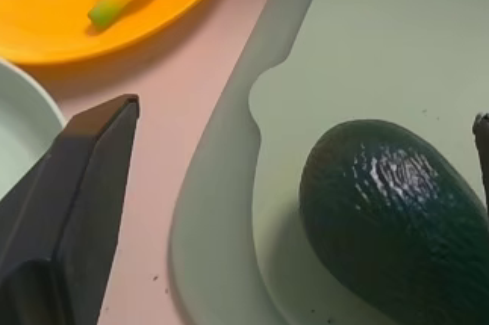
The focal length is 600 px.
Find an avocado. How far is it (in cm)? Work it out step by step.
Pixel: (394, 221)
Endpoints: (364, 298), (472, 191)
Size in the image = √((472 − 364)² + (298 − 191)²) = 152 px
True size ≈ 4.7 cm
Depth = focal length × true size / size in the image = 600 × 4.7 / 152 = 18.6 cm
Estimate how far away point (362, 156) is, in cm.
18.5
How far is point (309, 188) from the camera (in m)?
0.192
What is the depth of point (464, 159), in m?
0.235
